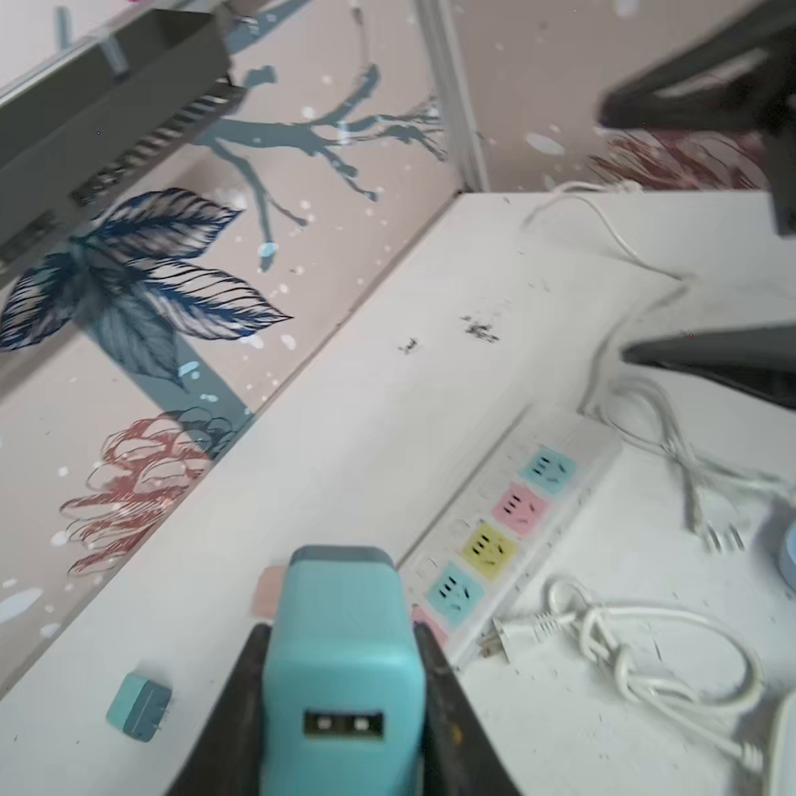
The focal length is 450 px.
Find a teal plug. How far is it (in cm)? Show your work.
Pixel: (344, 675)
Edge pixels: (263, 670), (424, 673)
Apparent span = sqrt((424 - 263)^2 + (673 - 670)^2) = 161 px
Real span ≈ 2.6 cm
Distance from the camera = focal length * real span / apparent span = 450 * 2.6 / 161 = 7.3 cm
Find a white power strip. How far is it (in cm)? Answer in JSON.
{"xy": [468, 568], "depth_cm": 35.6}
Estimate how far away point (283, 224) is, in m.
0.65
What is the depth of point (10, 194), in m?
0.32
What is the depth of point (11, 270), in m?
0.34
